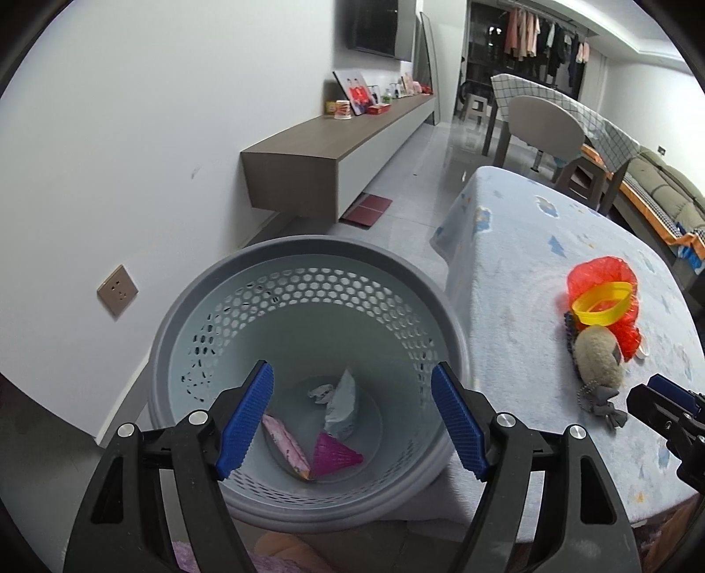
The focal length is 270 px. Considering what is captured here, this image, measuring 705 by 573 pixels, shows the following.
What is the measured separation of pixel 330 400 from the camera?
0.38 metres

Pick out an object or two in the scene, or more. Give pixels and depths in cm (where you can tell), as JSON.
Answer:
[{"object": "crumpled grey wrapper", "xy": [344, 405], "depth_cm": 36.2}, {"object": "socket", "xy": [117, 289]}, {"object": "floating wooden shelf", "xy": [317, 146], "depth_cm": 69.4}, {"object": "pink wrapper", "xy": [287, 445], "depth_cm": 34.4}, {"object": "grey perforated basket", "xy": [308, 245], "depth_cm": 27.8}]

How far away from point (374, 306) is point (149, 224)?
21.83 inches

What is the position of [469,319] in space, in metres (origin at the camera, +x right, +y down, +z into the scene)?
(0.113, 0.023, 0.247)

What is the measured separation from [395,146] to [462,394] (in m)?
1.36

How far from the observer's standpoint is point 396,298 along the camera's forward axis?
27.6cm

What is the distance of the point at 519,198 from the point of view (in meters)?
0.43

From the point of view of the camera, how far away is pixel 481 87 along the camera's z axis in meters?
2.98

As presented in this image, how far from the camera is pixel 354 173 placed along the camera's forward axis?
2.520 ft

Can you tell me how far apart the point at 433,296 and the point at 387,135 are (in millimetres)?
1028

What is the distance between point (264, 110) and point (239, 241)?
0.45 m

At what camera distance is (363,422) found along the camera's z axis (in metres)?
0.39

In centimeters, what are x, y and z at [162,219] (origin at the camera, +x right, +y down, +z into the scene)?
(-45.8, -18.1, 51.2)

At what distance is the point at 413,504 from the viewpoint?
175 millimetres

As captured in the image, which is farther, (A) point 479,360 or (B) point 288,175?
(B) point 288,175

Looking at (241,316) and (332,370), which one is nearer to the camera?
(241,316)

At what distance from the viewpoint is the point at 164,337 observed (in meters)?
0.19

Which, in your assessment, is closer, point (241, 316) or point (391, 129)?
point (241, 316)
